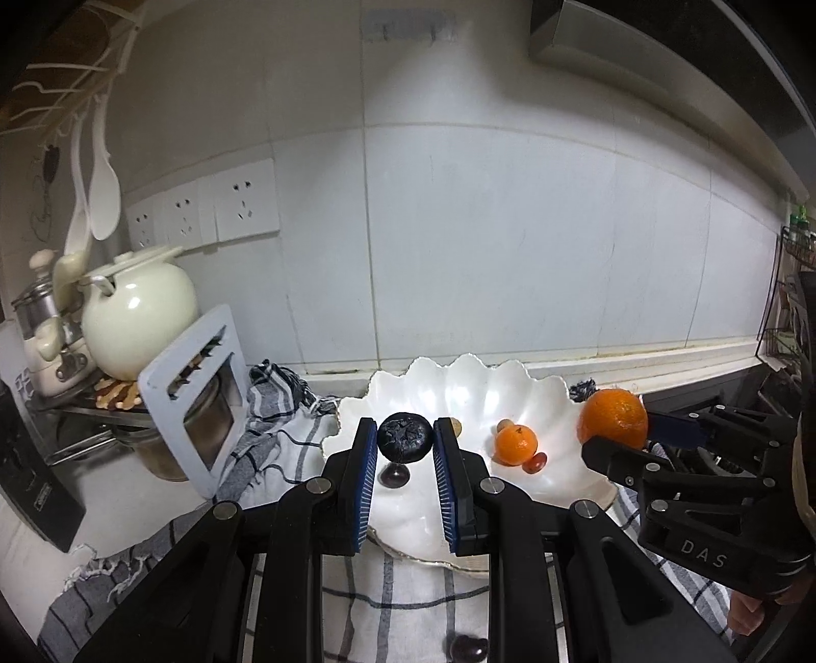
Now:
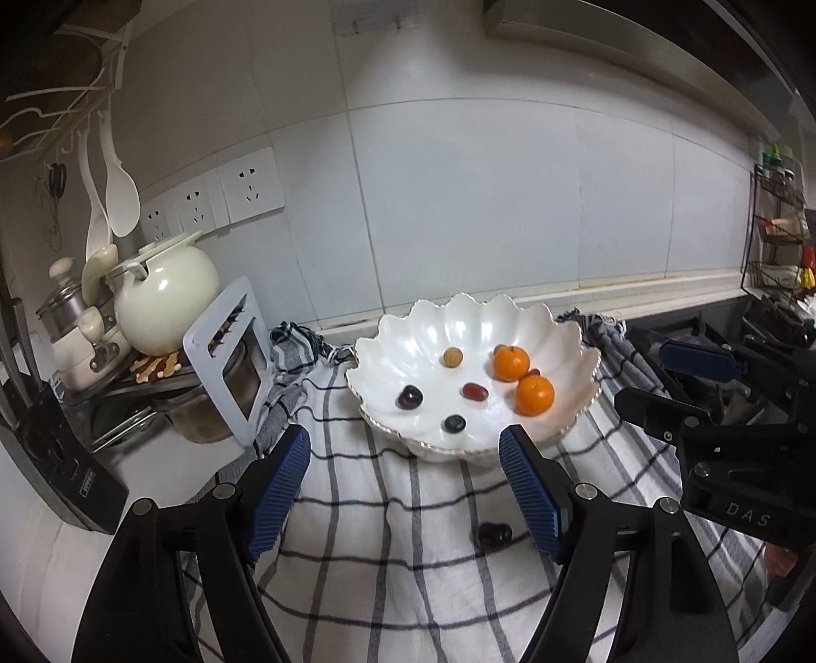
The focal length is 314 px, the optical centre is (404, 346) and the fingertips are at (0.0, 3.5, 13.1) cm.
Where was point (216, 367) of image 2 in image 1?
[175, 412]
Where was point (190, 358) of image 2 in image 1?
[145, 399]
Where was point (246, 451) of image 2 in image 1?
[204, 504]
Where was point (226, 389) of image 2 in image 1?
[185, 436]
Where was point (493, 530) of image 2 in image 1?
[471, 645]
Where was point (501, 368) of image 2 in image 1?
[503, 450]
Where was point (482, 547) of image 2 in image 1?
[455, 659]
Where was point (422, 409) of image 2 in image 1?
[407, 489]
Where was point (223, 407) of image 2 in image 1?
[181, 454]
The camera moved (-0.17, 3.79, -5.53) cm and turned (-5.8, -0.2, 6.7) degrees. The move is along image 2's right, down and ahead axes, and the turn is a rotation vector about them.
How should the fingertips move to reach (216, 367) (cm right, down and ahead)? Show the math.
In image 1: (175, 412)
Lens distortion: too large to triangulate
Depth by eye ≈ 28.7 cm
Right of the camera ≈ -19.7 cm
Down from the camera ≈ 2.3 cm
From the fingertips = (right, down, depth) − fingertips = (-19.7, 2.3, 28.7) − (0.0, 3.5, 13.1) = (-19.7, -1.2, 15.6) cm
Is that point where the fingertips would close? no
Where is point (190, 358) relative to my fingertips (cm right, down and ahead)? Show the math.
In image 1: (145, 399)
Lens distortion: too large to triangulate
Depth by eye ≈ 25.3 cm
Right of the camera ≈ -20.7 cm
Down from the camera ≈ 1.2 cm
From the fingertips = (right, down, depth) − fingertips = (-20.7, 1.2, 25.3) − (0.0, 3.5, 13.1) = (-20.7, -2.3, 12.2) cm
Is that point where the fingertips would close? no
